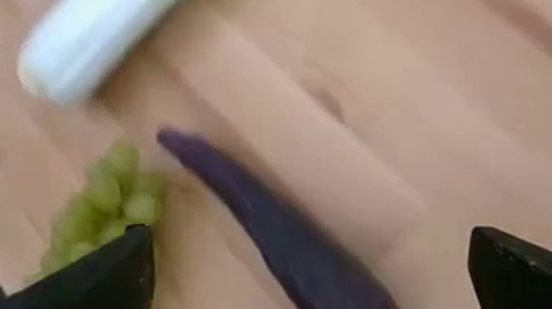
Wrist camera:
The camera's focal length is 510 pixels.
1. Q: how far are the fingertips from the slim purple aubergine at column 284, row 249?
I'd put it at 13.1 centimetres.
